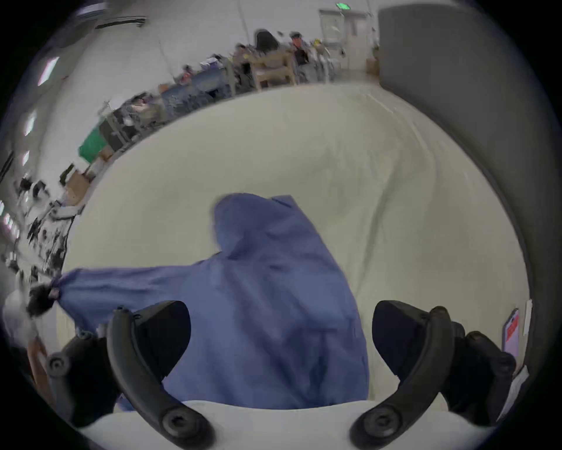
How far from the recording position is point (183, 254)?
23.5 centimetres

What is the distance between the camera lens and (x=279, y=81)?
235.4cm

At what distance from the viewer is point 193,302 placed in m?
0.184

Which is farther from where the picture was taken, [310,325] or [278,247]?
[278,247]

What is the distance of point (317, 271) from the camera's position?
0.597 feet

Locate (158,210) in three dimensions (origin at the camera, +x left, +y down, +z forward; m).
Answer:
(0.275, -0.033, 0.309)

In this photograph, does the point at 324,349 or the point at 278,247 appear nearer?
the point at 324,349

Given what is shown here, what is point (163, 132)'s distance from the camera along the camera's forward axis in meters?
0.696

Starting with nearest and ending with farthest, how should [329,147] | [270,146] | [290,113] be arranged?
1. [329,147]
2. [270,146]
3. [290,113]

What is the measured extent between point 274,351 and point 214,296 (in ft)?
0.320

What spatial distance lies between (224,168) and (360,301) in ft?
1.116

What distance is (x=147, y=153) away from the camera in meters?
0.571

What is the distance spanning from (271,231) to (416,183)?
0.845ft

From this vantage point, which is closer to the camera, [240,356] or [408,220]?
[240,356]

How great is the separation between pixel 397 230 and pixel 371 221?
0.127ft

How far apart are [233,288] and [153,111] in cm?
421.8

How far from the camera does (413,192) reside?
0.210 metres

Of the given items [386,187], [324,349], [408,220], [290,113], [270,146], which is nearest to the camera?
[324,349]

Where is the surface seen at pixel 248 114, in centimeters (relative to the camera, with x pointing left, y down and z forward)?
(10.9, -37.7, 48.2)

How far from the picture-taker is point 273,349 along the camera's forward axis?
0.472 ft

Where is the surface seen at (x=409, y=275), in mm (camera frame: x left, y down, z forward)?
(-154, 60, 156)

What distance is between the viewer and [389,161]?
0.830 ft

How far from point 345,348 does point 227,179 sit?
324 millimetres
